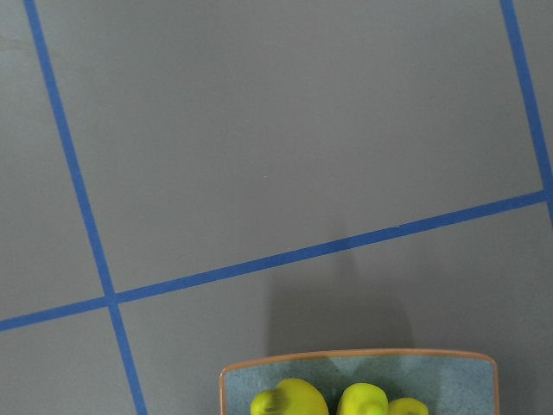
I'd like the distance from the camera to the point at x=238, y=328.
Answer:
14.6 inches.
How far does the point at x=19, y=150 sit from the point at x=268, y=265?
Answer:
10.0 inches.
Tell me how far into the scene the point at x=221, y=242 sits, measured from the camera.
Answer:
14.4 inches.
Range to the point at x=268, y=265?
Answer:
14.4 inches.
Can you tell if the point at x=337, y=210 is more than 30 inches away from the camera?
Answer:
No.
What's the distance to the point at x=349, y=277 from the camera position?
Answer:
14.2 inches.
